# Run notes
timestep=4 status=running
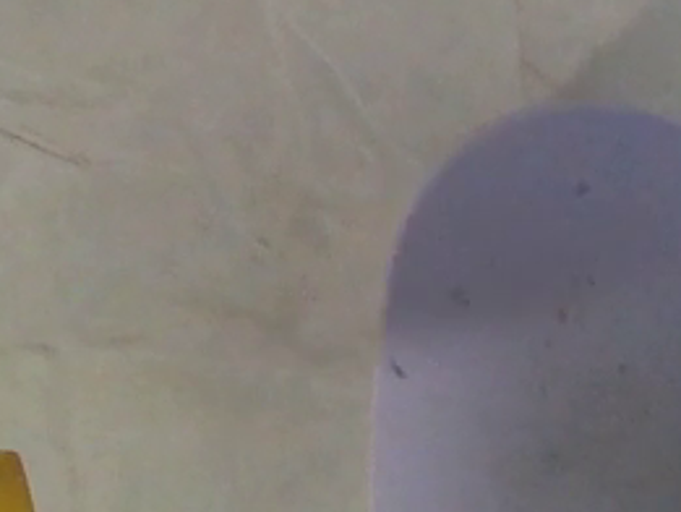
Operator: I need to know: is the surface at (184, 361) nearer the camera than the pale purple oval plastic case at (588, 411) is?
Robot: No.
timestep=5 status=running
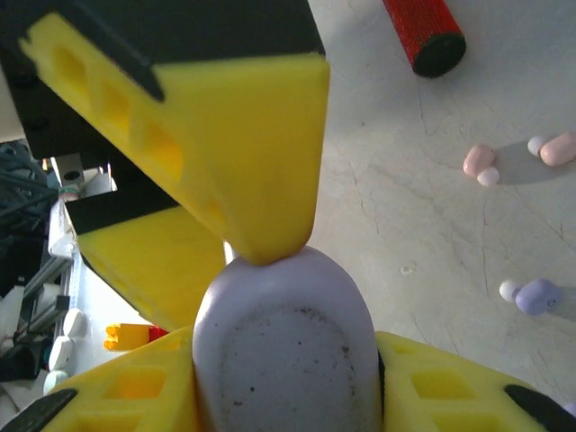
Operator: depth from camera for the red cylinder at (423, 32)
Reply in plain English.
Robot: From the viewpoint of this photo, the red cylinder at (423, 32) is 24.9 cm away.
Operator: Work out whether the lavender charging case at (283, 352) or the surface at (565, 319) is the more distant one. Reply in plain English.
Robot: Comparing the lavender charging case at (283, 352) with the surface at (565, 319), the object at greater depth is the surface at (565, 319).
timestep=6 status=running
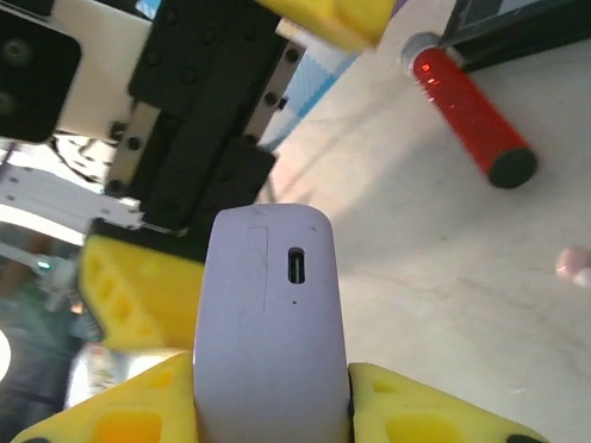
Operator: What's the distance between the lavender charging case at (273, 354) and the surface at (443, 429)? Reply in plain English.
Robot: distance from the lavender charging case at (273, 354) to the surface at (443, 429) is roughly 2.6 cm
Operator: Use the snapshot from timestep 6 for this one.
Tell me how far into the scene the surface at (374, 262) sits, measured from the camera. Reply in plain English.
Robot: In camera coordinates, the surface at (374, 262) has a depth of 45.8 cm.
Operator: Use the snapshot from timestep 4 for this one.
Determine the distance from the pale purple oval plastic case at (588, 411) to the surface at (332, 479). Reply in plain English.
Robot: The distance from the pale purple oval plastic case at (588, 411) to the surface at (332, 479) is 4.2 cm.
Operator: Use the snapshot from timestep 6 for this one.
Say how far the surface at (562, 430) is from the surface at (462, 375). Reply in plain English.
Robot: distance from the surface at (562, 430) to the surface at (462, 375) is roughly 7.1 cm
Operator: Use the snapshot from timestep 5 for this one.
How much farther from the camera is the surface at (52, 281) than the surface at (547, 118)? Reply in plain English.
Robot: Along the depth axis, the surface at (52, 281) lies beyond the surface at (547, 118) by 62.2 cm.
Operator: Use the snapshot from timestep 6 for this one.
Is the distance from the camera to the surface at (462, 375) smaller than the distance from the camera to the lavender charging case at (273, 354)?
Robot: No.
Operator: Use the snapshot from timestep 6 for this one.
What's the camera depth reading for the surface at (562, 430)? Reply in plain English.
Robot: The surface at (562, 430) sits 27.6 cm from the camera.
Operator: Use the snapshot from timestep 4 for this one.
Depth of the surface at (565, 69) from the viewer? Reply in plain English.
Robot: The camera sees the surface at (565, 69) at a depth of 11.9 cm.
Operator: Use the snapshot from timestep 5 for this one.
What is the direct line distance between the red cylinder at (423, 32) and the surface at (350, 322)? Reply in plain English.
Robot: The distance from the red cylinder at (423, 32) to the surface at (350, 322) is 25.3 cm.
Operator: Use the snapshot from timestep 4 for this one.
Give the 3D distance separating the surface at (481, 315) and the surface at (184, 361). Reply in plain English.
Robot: Measured in 3D, the distance from the surface at (481, 315) to the surface at (184, 361) is 4.6 cm.
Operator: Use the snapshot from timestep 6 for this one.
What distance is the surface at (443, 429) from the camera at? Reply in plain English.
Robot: The range from the camera to the surface at (443, 429) is 6.7 cm.
